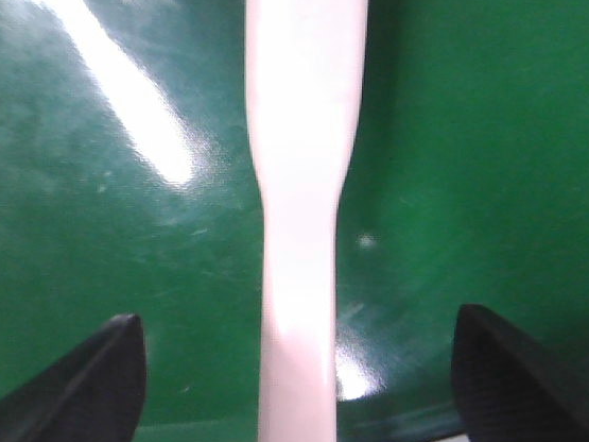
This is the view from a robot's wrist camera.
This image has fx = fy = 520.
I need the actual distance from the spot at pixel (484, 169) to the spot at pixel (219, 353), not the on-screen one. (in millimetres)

Around 144 millimetres.

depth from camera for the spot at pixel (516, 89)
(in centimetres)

Around 22.1 centimetres.

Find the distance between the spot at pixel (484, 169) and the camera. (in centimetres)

Around 22.6 centimetres.

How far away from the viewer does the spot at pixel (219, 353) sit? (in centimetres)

Around 24.2 centimetres.

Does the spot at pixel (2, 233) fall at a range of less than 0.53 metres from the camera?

Yes.

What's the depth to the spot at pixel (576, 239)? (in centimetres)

Around 22.9 centimetres.

